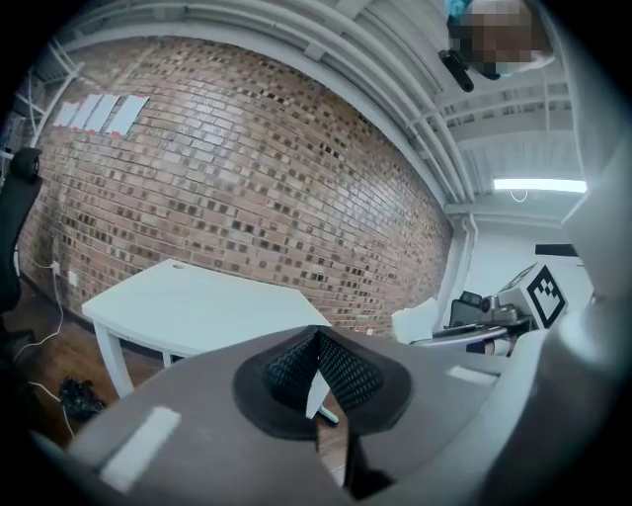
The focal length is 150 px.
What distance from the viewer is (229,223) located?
0.751m

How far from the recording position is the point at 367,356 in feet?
0.204

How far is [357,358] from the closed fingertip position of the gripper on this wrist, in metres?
0.048

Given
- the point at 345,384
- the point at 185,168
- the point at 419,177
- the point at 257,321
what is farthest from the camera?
the point at 419,177

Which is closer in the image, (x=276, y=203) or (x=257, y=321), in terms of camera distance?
(x=257, y=321)

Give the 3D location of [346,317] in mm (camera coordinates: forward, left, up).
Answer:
(1244, -281, -582)

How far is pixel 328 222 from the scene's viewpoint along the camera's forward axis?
3.385 ft

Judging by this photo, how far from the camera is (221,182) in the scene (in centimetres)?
69.6

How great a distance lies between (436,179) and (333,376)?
9.411 feet

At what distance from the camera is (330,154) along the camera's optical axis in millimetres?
965

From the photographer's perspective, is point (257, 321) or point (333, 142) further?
point (333, 142)

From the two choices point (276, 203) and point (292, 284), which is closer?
point (276, 203)

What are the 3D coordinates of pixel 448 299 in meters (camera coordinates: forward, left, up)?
(2.208, -2.571, -0.915)

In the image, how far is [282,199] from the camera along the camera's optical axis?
867mm

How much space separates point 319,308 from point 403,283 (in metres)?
1.154

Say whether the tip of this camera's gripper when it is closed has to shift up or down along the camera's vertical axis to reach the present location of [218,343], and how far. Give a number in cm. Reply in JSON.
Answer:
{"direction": "down", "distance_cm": 16.6}

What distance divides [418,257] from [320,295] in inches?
58.26

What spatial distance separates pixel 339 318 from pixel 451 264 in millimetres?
2804

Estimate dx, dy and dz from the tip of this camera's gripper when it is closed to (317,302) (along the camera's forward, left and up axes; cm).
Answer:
(97.1, -1.5, -32.7)

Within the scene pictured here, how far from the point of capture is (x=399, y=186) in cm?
136.3

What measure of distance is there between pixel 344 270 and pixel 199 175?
3.748ft

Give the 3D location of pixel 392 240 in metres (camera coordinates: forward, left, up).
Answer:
(1.399, -0.787, 0.117)

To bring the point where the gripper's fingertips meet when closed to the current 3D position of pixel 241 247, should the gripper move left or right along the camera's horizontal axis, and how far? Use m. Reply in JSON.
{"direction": "left", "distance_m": 0.423}

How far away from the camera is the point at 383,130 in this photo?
1175 millimetres

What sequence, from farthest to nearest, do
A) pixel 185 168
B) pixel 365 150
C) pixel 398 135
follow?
1. pixel 398 135
2. pixel 365 150
3. pixel 185 168

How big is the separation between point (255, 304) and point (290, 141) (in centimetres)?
96.8

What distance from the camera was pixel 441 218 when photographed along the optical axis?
6.656 ft
